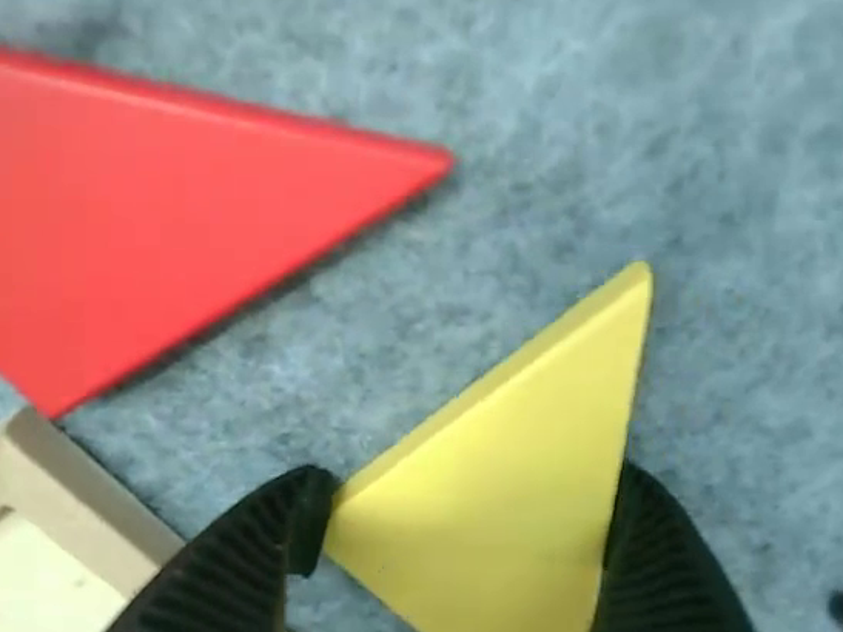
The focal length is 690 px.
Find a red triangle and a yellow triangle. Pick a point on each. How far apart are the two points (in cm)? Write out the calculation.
Red triangle: pixel (116, 261), depth ≈ 8.7 cm
Yellow triangle: pixel (507, 470), depth ≈ 10.2 cm
Offset in the image plane ≈ 5.8 cm
Depth offset = 10.2 - 8.7 = 1.5 cm
Straight-line distance = √(offset in the image plane² + depth offset²) = √(5.8² + 1.5²) = 6.0 cm
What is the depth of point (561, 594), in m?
0.113
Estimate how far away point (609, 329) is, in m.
0.090
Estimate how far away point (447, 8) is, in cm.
8.3
